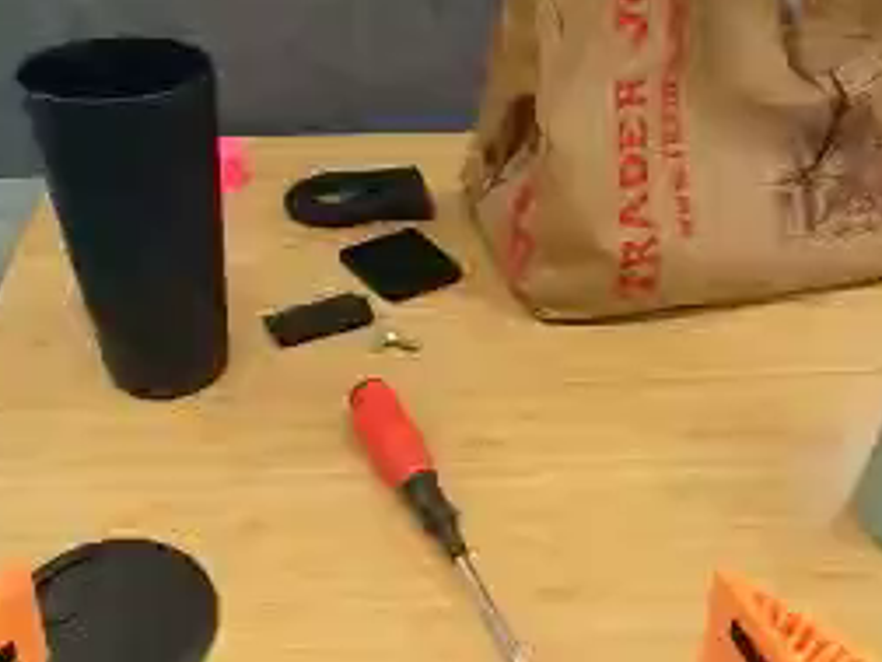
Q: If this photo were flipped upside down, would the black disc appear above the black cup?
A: yes
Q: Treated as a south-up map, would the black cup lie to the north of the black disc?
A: no
